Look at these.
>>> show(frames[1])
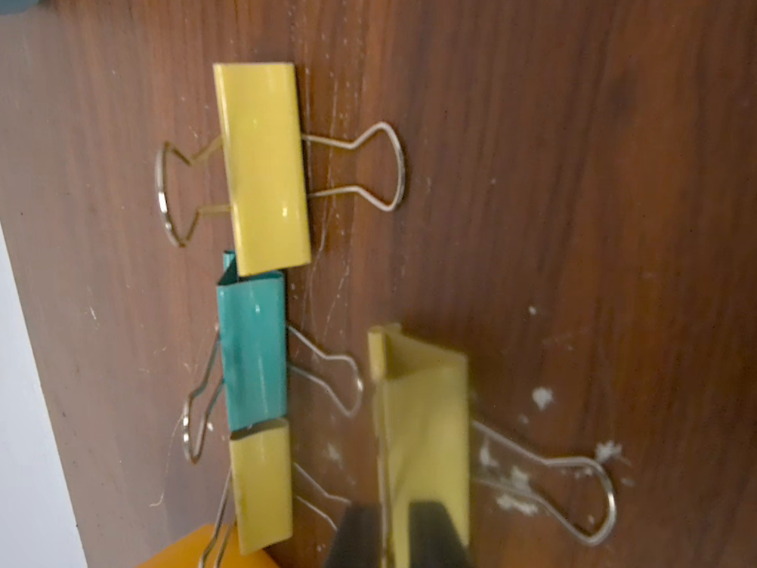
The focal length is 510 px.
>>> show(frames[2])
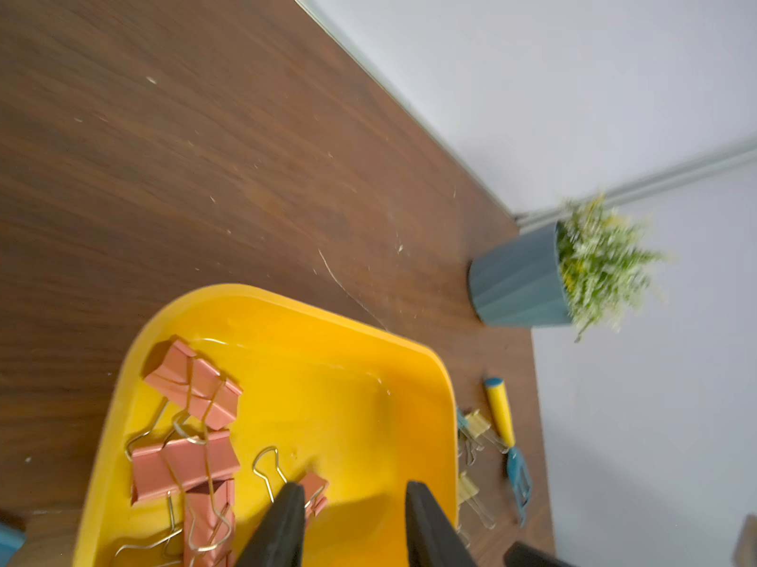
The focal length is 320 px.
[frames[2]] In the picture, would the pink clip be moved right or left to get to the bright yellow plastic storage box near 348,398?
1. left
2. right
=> 2.
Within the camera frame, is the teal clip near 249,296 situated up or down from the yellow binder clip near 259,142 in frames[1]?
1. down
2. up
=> 1.
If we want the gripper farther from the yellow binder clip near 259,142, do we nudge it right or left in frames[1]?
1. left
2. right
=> 2.
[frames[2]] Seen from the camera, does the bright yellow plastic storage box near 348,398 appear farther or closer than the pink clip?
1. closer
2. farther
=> 2.
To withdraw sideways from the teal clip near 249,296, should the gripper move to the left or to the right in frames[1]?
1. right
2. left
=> 1.
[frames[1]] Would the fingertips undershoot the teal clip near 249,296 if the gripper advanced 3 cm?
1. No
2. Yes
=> 2.
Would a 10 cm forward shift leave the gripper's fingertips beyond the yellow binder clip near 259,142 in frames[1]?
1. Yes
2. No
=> 1.
